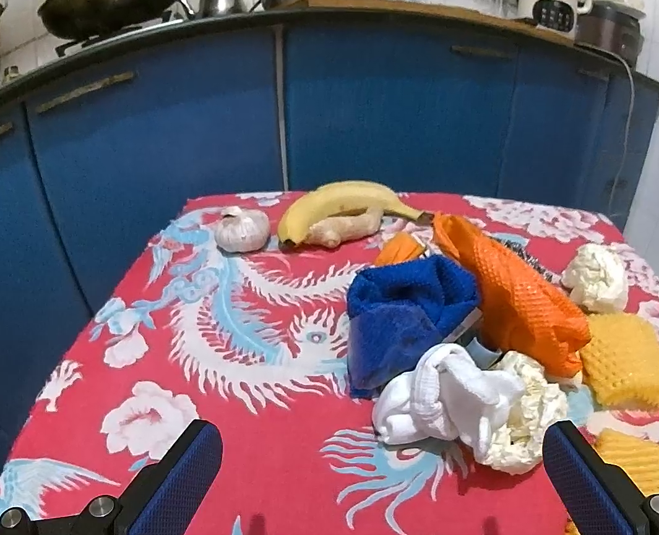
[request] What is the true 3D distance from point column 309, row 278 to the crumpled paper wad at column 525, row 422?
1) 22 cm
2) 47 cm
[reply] 1
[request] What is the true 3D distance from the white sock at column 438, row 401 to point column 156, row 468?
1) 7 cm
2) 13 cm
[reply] 2
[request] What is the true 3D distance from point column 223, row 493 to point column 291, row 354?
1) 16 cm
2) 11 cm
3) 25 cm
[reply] 2
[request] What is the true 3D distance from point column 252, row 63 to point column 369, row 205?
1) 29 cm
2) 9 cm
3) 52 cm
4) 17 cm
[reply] 1
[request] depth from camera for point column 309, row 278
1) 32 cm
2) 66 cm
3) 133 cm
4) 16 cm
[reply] 1
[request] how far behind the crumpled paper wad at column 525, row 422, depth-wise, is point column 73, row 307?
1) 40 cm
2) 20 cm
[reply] 1
